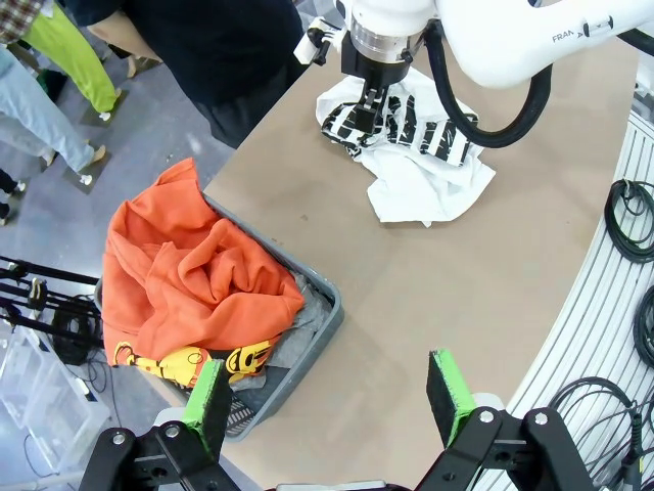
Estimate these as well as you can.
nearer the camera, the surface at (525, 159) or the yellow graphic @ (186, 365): The yellow graphic @ (186, 365)
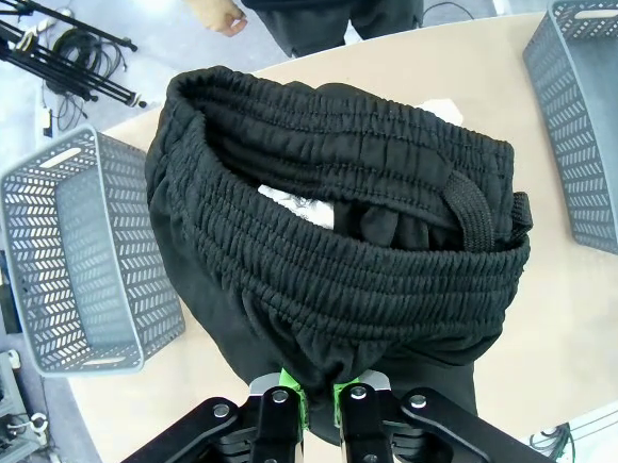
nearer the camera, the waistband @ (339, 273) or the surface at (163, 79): The waistband @ (339, 273)
